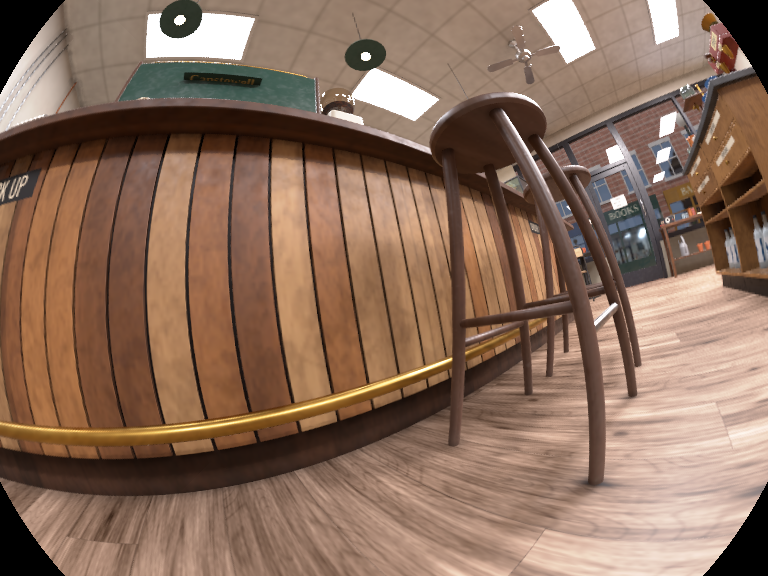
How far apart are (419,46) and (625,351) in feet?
11.272

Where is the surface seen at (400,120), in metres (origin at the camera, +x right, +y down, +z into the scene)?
(0.259, -2.629, 3.479)

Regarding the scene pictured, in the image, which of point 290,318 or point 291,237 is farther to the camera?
point 291,237

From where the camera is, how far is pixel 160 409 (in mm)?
348

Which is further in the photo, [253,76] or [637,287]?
[637,287]

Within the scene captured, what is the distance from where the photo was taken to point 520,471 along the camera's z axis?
33.9 centimetres

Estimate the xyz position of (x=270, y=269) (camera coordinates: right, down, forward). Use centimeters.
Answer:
(-25.8, -4.2, 54.9)

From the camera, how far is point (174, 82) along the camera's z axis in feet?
1.548

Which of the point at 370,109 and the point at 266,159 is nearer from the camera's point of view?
the point at 266,159

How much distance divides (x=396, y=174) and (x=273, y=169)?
43.4 centimetres

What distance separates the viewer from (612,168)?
3023mm

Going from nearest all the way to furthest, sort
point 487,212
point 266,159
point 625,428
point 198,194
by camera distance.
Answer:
1. point 625,428
2. point 198,194
3. point 266,159
4. point 487,212

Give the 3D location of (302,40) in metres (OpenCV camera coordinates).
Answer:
(-0.876, -2.659, 1.776)

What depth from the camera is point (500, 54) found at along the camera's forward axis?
2140mm

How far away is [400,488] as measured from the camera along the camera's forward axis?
382 mm

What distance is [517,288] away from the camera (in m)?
0.672

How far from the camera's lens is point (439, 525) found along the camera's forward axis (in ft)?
0.857

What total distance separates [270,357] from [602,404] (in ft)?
2.017

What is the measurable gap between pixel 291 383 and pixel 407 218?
61.0 cm

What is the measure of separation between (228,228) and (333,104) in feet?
2.780

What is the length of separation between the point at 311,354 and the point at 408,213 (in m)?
0.548

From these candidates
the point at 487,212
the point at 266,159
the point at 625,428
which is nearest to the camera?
the point at 625,428

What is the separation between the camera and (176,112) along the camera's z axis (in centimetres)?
37.8
